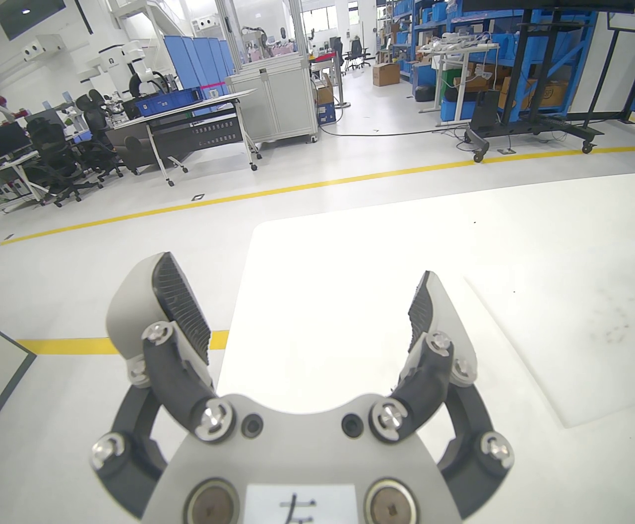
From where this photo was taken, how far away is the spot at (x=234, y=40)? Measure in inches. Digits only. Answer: 96.1
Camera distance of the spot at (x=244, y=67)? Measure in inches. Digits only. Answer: 105.2
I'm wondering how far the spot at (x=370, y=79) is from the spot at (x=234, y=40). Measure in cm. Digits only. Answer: 476.2
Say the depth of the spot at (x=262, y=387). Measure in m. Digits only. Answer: 0.279
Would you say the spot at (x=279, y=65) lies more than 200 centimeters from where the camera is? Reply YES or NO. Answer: YES.
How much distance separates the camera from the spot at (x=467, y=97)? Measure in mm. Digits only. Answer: 2638
